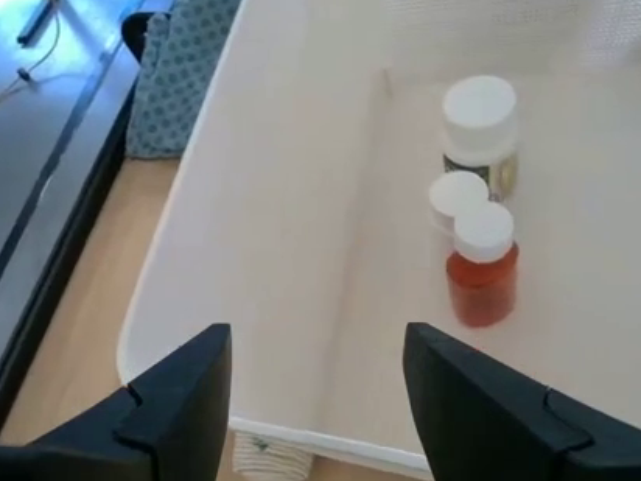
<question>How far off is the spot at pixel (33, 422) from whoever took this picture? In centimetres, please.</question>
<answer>40.3</answer>
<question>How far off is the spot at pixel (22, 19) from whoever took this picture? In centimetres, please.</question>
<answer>280.6</answer>
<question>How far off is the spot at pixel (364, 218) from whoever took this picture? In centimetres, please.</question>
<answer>42.3</answer>
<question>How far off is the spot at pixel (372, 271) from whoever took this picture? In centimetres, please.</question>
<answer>39.6</answer>
